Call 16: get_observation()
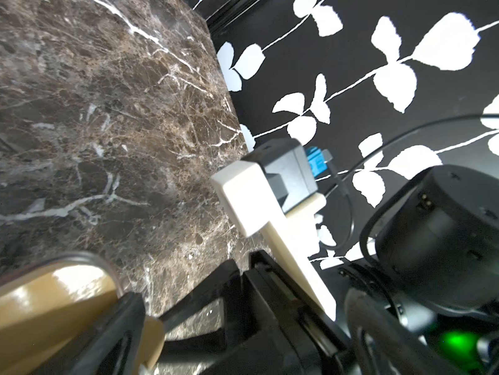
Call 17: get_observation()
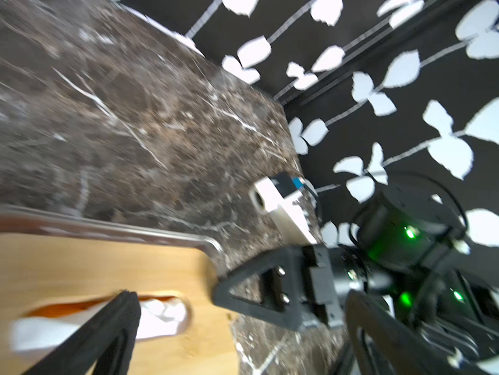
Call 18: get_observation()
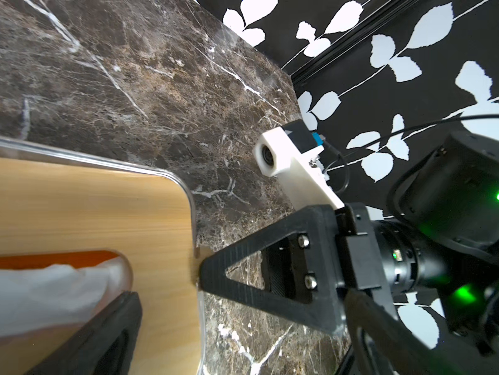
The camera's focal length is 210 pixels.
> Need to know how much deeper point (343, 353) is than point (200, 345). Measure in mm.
332 mm
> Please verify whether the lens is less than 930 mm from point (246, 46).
Yep
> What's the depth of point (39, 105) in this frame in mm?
179 mm
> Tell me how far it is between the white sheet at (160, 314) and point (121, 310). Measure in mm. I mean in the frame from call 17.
92 mm
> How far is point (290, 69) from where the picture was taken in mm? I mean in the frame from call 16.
572 mm
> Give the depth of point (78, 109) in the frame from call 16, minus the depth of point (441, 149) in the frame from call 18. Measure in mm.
63 mm
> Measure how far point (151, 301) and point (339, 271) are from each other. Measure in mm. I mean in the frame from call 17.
171 mm
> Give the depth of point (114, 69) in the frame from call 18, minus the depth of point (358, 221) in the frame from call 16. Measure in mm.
-353 mm
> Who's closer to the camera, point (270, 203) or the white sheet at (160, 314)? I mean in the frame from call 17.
The white sheet at (160, 314)
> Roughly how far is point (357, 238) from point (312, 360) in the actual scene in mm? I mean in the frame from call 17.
361 mm
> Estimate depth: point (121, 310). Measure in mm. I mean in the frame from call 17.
79 mm
